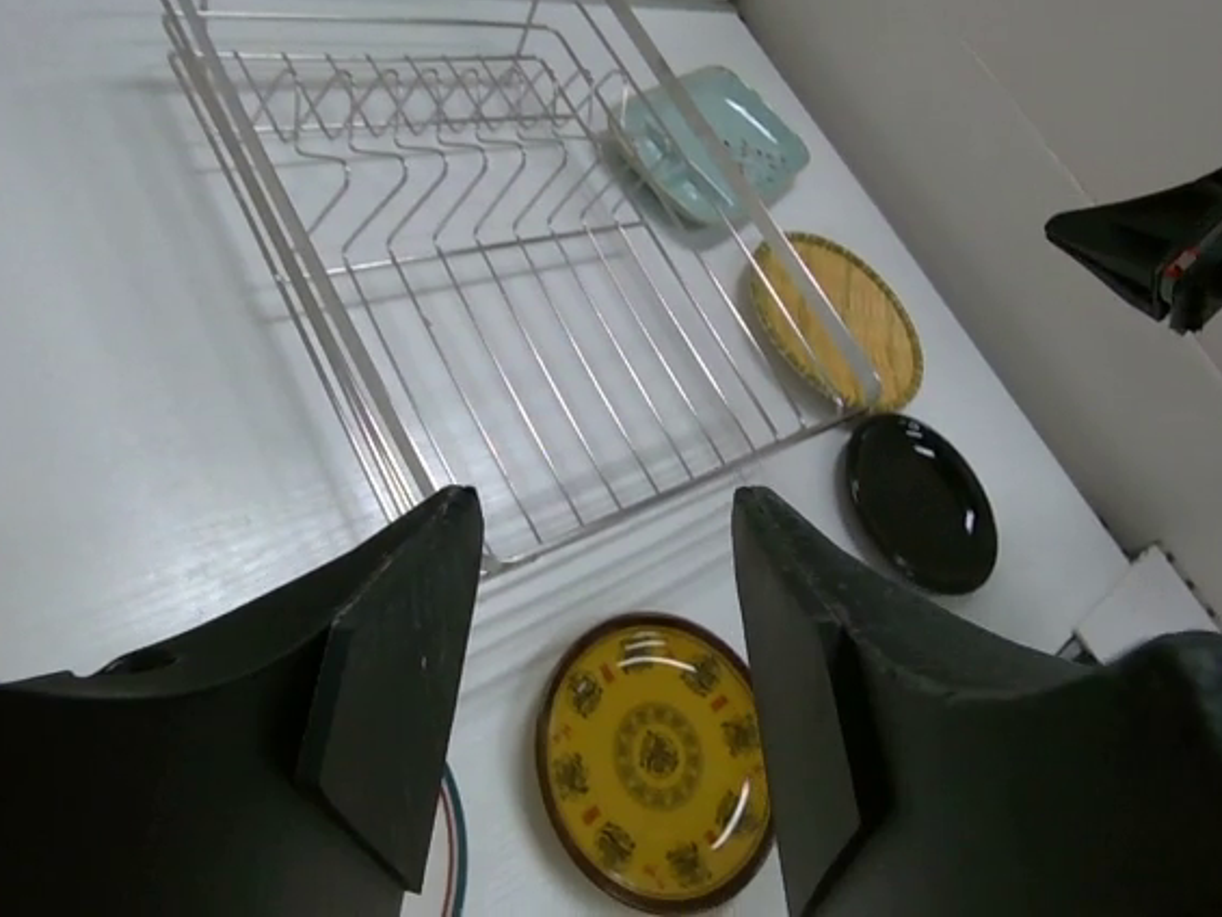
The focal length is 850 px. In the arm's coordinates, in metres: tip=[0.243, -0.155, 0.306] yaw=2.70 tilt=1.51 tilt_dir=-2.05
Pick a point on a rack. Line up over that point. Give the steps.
Rack: pixel (522, 331)
Where the gripper would land: (308, 798)
Error right in the image ≈ 0.075 m
Error up in the image ≈ 0.288 m
Image right, in the arm's axes = (cos(yaw), sin(yaw)) = (cos(2.70), sin(2.70)) = (-0.904, 0.427)
Image up, in the arm's axes = (-sin(yaw), cos(yaw)) = (-0.427, -0.904)
Move = error right * image right + error up * image up = 0.075 * (-0.904, 0.427) + 0.288 * (-0.427, -0.904) = (-0.191, -0.228) m
Goal = tip + move = (0.243, -0.155) + (-0.191, -0.228) = (0.052, -0.383) m
Length of the move = sqrt((-0.191)^2 + (-0.228)^2) = 0.297 m
Lined up already (within 0.02 m)? 0.297 >= 0.02, so no
